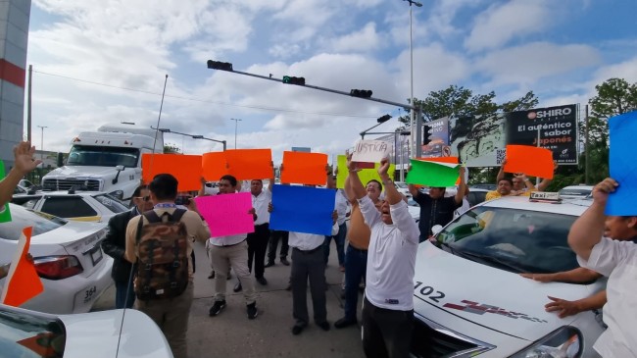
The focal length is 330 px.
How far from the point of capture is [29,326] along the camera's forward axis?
162cm

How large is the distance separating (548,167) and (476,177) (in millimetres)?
31539

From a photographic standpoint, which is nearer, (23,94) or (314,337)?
(314,337)

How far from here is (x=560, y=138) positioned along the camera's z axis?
22141mm

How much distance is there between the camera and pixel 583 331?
7.05 feet

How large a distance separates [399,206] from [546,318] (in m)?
1.19

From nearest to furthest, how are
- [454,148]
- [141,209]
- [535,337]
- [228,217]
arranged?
[535,337] → [141,209] → [228,217] → [454,148]

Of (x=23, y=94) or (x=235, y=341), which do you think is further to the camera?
(x=23, y=94)

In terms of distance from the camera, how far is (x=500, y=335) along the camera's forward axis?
215 centimetres

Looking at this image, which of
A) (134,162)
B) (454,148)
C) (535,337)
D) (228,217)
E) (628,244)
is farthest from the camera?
(454,148)

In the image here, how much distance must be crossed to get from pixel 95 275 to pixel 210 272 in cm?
278

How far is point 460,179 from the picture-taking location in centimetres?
466

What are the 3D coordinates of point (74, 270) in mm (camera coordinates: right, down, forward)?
(-2386, 893, 3254)

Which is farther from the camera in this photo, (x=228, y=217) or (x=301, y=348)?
(x=228, y=217)

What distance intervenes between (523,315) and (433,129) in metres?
26.6

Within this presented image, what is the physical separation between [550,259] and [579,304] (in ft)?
2.55

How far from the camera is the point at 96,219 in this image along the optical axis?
6215 millimetres

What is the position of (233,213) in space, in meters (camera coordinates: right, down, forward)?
(-1.09, 0.44, 4.26)

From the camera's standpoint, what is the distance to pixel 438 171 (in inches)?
140

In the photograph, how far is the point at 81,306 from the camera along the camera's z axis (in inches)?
128

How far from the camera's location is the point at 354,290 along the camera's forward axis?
4062 millimetres

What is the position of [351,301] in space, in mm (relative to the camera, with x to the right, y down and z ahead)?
(403, 1503, 4074)

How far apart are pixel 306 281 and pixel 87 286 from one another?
2314 mm
